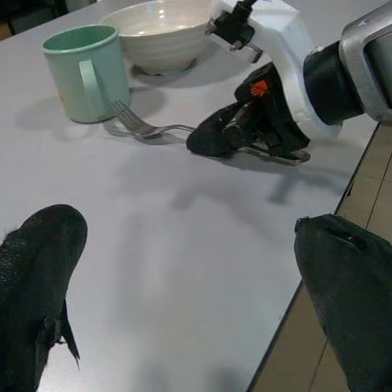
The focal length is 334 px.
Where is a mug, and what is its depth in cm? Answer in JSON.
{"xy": [86, 73], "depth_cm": 31.1}
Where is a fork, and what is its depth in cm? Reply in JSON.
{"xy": [142, 129], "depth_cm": 33.6}
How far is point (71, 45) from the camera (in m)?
0.36
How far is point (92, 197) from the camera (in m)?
0.28
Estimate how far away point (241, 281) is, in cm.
20.4
